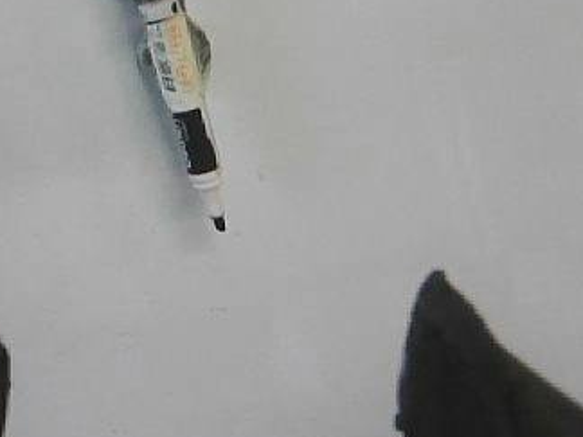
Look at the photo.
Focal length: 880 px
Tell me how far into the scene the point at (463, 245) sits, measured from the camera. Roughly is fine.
I'd estimate 43 centimeters.
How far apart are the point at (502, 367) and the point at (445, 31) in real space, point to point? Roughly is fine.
Around 31 centimeters.
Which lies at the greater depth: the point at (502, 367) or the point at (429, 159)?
The point at (429, 159) is farther.
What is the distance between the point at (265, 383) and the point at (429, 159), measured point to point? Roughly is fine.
It's about 14 centimeters.
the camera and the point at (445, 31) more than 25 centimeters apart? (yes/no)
Yes.
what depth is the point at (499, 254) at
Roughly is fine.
Roughly 44 centimeters.
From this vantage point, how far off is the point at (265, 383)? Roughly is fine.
45 centimeters or so.
